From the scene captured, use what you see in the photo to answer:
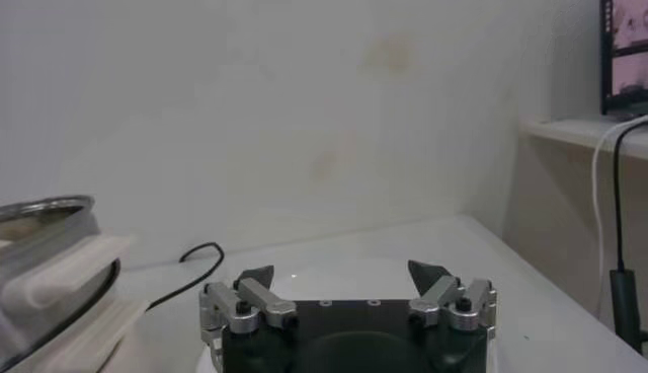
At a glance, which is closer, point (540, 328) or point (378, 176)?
point (540, 328)

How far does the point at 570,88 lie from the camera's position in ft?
1.937

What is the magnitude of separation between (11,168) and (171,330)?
0.469 metres

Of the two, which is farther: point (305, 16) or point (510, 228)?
point (510, 228)

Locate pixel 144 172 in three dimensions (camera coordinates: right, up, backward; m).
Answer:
(-0.348, 0.038, -0.632)

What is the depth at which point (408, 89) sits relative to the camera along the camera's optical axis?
1.932ft

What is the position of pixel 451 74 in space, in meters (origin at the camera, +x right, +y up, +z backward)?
(0.218, 0.207, -0.582)

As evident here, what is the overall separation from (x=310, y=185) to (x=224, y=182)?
165 millimetres

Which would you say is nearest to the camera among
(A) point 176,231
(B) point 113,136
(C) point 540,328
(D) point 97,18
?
(C) point 540,328

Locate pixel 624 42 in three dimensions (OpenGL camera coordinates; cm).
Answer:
(44.4, 22.4, -49.4)

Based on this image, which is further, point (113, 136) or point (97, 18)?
point (113, 136)

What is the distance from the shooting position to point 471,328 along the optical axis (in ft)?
0.466

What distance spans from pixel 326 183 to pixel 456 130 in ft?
0.852

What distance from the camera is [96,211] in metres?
0.653

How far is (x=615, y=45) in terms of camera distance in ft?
1.625

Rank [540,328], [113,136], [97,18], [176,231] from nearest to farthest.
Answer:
[540,328], [97,18], [113,136], [176,231]

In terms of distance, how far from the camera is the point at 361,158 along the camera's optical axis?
627 mm

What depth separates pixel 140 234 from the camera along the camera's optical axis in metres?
0.669

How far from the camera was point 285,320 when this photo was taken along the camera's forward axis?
0.471 feet

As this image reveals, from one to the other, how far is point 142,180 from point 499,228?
713mm

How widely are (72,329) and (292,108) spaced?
447 millimetres

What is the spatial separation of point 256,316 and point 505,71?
0.617 metres

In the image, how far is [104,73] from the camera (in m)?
0.572
